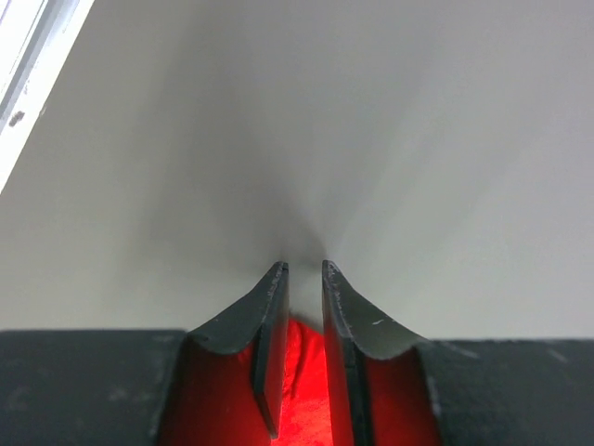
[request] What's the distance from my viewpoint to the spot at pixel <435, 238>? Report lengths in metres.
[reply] 0.159
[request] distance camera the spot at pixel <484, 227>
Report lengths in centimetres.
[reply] 16.1
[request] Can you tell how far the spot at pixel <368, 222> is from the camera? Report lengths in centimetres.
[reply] 15.2
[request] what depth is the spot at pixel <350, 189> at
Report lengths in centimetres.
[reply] 14.7
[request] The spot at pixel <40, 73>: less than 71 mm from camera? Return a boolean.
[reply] false
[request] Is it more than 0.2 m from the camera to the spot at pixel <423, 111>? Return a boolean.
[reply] false
